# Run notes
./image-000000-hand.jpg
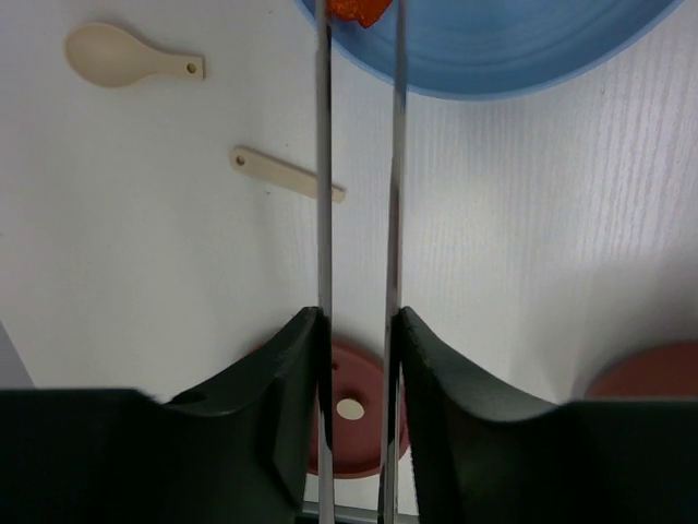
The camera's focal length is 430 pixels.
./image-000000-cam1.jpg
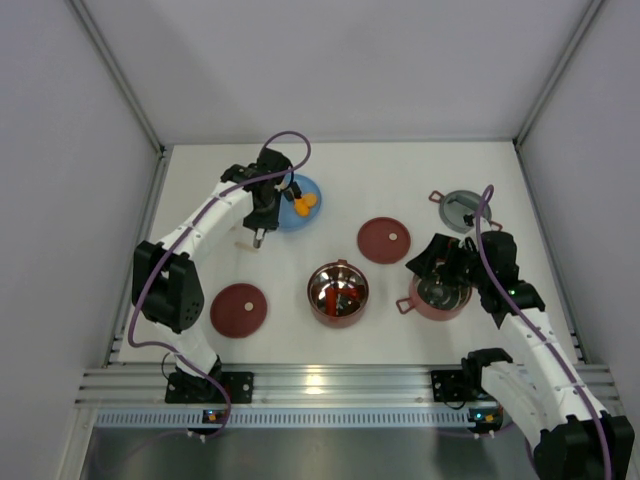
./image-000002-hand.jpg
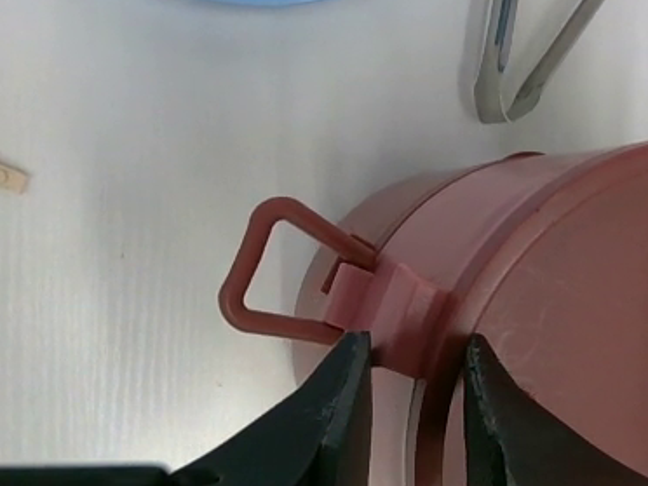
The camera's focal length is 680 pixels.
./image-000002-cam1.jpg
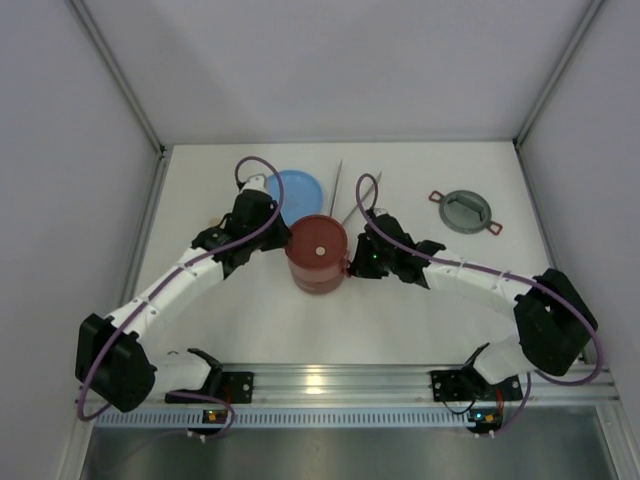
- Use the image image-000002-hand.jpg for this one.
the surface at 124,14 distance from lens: 27.8 cm
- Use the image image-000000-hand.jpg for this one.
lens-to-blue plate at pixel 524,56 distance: 19.9 cm
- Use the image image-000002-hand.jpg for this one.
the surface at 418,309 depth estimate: 13.8 cm
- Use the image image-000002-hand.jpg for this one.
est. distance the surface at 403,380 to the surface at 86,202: 17.8 cm
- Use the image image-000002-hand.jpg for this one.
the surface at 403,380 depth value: 14.4 cm
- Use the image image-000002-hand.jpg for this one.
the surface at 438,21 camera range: 30.7 cm
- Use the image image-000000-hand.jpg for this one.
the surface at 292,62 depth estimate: 23.1 cm
